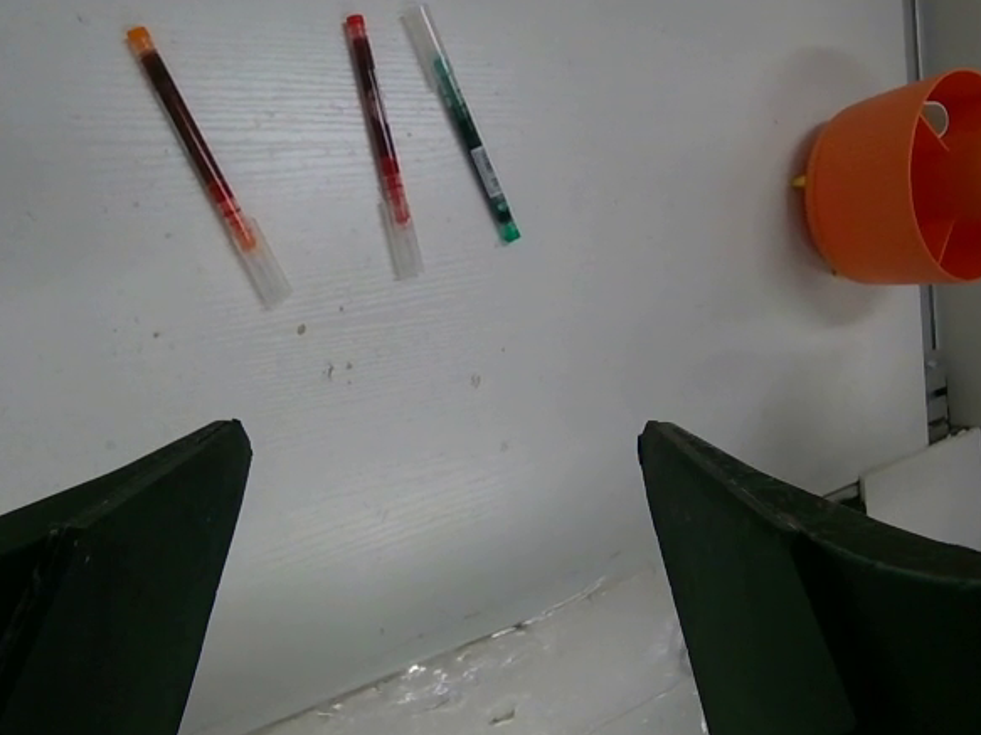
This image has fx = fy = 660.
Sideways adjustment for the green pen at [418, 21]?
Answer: left: 0.9 inches
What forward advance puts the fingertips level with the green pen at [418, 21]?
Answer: 11.9 inches
